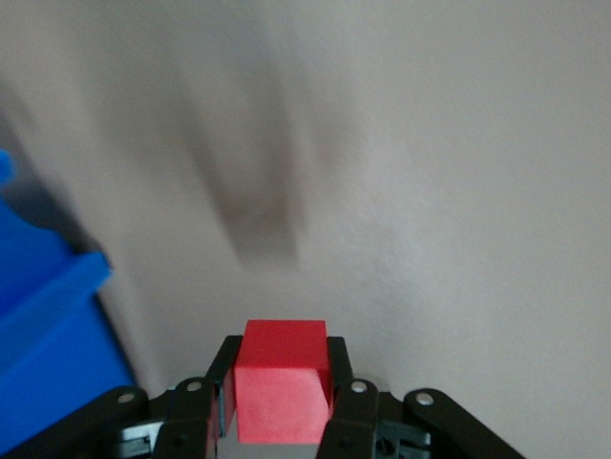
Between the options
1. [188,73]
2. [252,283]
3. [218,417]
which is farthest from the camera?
[252,283]

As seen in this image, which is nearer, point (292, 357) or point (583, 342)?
point (292, 357)

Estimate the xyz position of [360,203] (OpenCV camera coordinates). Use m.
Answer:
(0.031, -0.018, 0.222)

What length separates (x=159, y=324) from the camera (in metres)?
0.257

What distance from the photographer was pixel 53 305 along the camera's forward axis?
0.189 metres

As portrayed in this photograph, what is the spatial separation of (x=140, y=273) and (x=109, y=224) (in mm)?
37

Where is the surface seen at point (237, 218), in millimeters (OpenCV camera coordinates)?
(-44, -9, 229)

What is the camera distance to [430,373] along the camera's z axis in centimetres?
26.9

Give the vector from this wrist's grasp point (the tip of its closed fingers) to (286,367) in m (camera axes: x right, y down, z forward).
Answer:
(0.003, -0.015, -0.033)

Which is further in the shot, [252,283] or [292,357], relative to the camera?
[252,283]

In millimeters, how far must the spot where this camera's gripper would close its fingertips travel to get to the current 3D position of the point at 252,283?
90

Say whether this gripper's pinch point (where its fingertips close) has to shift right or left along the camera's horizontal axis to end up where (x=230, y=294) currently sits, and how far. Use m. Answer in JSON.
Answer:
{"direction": "left", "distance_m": 0.042}

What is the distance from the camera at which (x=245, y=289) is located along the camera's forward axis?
247 millimetres

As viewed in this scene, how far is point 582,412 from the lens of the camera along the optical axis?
0.897 feet

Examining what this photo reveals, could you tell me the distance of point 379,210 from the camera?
0.224m

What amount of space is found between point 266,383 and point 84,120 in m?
0.176

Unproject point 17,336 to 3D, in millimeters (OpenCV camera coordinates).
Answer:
(-132, 47, 167)

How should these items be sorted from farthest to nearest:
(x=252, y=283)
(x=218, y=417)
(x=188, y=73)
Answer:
(x=252, y=283) > (x=188, y=73) > (x=218, y=417)

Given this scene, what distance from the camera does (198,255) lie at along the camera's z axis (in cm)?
23.6

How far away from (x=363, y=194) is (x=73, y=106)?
170 millimetres

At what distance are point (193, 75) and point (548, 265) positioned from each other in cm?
24.1

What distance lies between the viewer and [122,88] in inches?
7.79

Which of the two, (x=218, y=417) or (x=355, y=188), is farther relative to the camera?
(x=355, y=188)

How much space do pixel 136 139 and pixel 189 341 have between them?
0.466ft

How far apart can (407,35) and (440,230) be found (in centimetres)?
11.2

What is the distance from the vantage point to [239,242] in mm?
235

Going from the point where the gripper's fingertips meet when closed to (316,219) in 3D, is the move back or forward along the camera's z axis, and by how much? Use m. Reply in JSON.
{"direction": "forward", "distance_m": 0.065}
